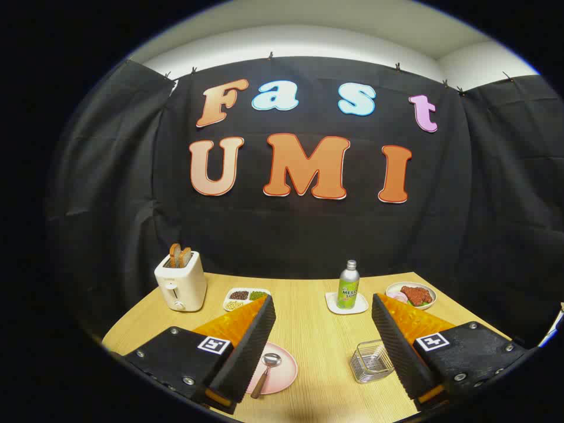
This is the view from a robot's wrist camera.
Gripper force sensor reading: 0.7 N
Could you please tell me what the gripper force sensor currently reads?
0.7 N
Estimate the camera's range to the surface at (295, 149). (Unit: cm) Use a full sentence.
In camera coordinates, the surface at (295, 149) has a depth of 78.5 centimeters.
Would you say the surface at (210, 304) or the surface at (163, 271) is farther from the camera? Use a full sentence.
Of the surface at (210, 304) and the surface at (163, 271), the one sitting further away is the surface at (210, 304).
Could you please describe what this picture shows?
A two-jawed gripper is held over a light wooden table set with various kitchen items and food, in front of a black curtain decorated with colorful letters.
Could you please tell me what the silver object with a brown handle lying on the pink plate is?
A spoon
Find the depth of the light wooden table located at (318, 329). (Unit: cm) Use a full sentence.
The distance from the camera to the light wooden table located at (318, 329) is 43.3 centimeters.
